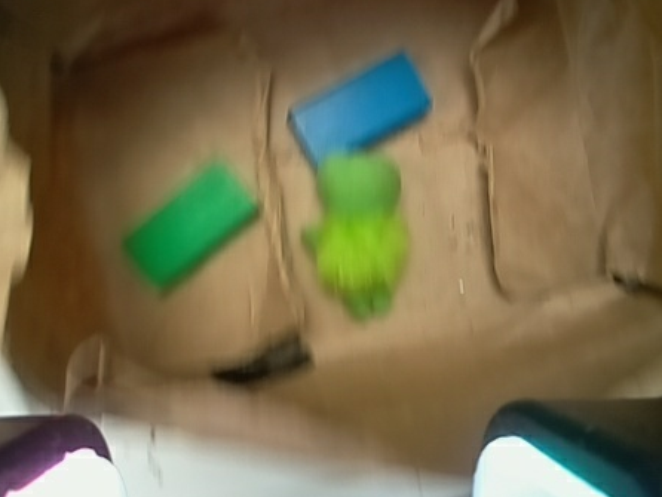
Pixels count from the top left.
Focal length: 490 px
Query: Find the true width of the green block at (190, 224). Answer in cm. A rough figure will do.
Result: I'd say 3 centimetres.
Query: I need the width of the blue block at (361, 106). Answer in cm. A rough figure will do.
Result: Just about 3 centimetres.
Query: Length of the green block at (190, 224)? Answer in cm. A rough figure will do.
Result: About 7 centimetres.
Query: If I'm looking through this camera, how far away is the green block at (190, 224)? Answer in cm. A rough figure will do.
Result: Depth: 24 centimetres.
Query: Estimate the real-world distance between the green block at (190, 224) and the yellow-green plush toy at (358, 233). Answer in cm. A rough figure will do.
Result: About 8 centimetres.
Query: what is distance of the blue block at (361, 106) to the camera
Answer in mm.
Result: I'd estimate 234 millimetres.
